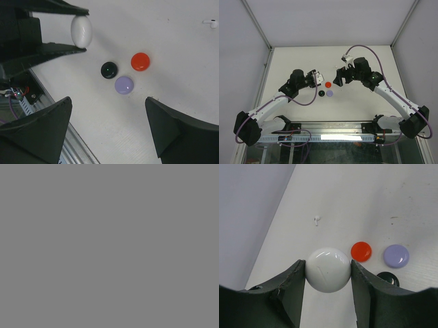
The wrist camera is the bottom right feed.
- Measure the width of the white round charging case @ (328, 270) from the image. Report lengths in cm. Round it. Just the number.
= 5
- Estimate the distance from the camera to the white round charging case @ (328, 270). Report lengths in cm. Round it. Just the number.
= 13
